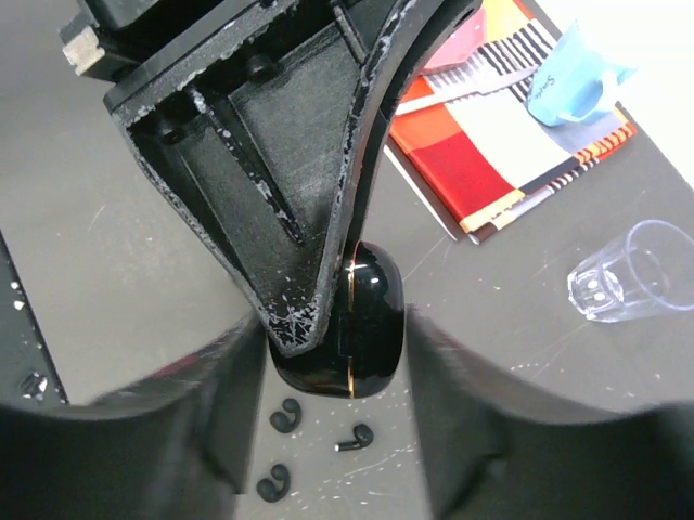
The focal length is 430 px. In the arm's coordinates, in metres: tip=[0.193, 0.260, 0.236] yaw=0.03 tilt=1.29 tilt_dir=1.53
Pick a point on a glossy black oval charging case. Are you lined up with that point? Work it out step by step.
Glossy black oval charging case: pixel (352, 365)
Where the gripper would land if lowered vertically: (336, 321)
Offset right in the picture ≈ 0.002 m
Offset up in the picture ≈ -0.018 m
Picture right, in the arm's axes = (cos(yaw), sin(yaw)) = (cos(0.03), sin(0.03)) = (1.000, 0.030)
Picture up, in the arm's axes = (-sin(yaw), cos(yaw)) = (-0.030, 1.000)
Move = offset right × picture right + offset up × picture up = 0.002 × (1.000, 0.030) + (-0.018) × (-0.030, 1.000) = (0.003, -0.018) m
Goal = tip + move = (0.193, 0.260) + (0.003, -0.018) = (0.196, 0.242) m
Distance to move = √(0.003² + (-0.018)²) = 0.018 m
Lined up (within 0.02 m)? 0.018 < 0.02, so yes
